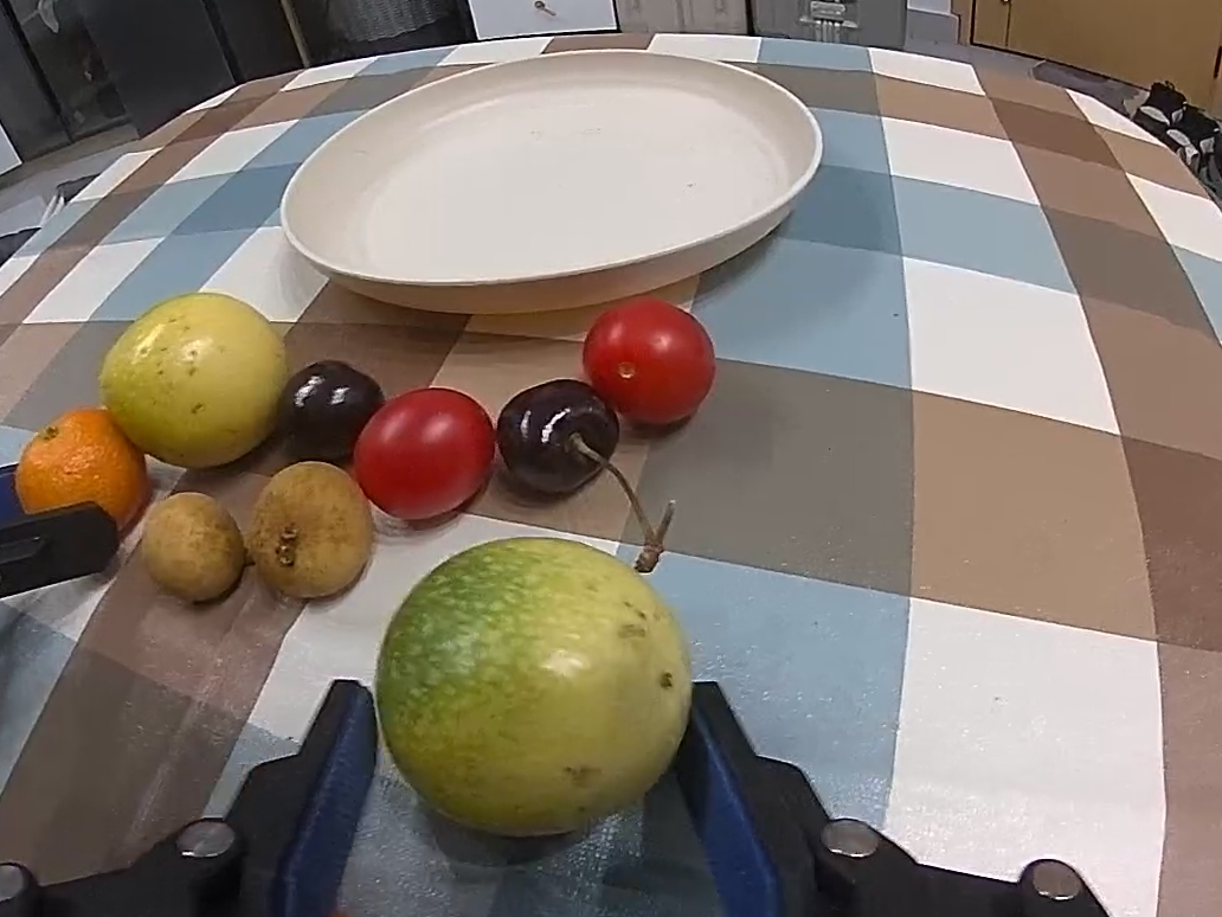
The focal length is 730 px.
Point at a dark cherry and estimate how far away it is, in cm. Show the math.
Position in the image: (550, 427)
Edges: (501, 456), (616, 418)
Apparent size = sqrt((616 - 501)^2 + (456 - 418)^2) = 121 px
Actual size: about 3.2 cm
Distance = focal length * actual size / apparent size = 730 * 3.2 / 121 = 19.3 cm
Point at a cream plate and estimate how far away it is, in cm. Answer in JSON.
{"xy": [583, 175], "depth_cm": 30.3}
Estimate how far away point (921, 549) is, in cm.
17.0
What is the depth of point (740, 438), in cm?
20.2
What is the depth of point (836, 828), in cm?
7.9
